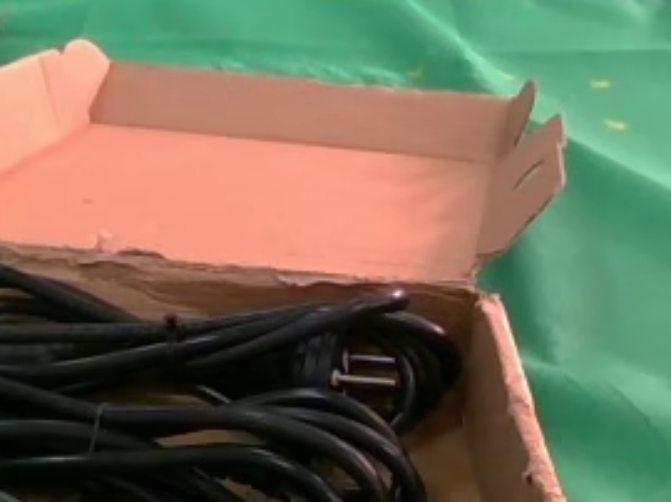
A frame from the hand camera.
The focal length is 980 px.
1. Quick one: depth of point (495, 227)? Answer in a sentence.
The camera is separated from point (495, 227) by 38.2 cm.
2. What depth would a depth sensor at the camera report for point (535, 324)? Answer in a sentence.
From where the picture was taken, point (535, 324) is about 39.7 cm away.
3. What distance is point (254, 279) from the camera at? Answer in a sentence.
Point (254, 279) lies at roughly 35.6 cm from the camera.
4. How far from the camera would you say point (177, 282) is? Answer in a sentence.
The depth of point (177, 282) is 36.3 cm.
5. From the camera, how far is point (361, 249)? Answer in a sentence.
The distance between the camera and point (361, 249) comes out to 41.1 cm.
